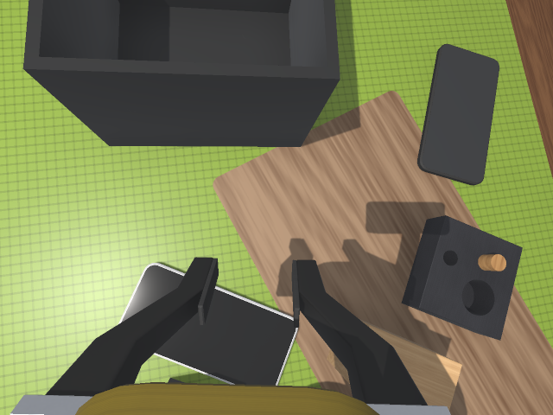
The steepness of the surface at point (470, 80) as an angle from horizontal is 0°.
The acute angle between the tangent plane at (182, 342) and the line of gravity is 90°.
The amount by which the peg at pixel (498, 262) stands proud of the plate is 1.6 centimetres.
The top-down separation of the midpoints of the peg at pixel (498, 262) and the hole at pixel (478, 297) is 3.3 centimetres.
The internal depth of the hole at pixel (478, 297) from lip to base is 2.6 centimetres.
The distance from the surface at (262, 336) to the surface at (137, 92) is 21.9 centimetres.
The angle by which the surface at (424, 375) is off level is 0°.
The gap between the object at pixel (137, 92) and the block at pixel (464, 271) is 14.8 centimetres.
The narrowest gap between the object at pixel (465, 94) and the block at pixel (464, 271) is 4.8 centimetres.
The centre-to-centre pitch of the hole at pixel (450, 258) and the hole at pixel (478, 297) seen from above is 4.2 centimetres.
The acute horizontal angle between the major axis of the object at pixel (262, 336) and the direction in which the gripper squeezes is 21°.
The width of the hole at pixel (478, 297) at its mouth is 3.2 centimetres.
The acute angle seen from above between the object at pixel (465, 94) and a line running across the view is 76°.
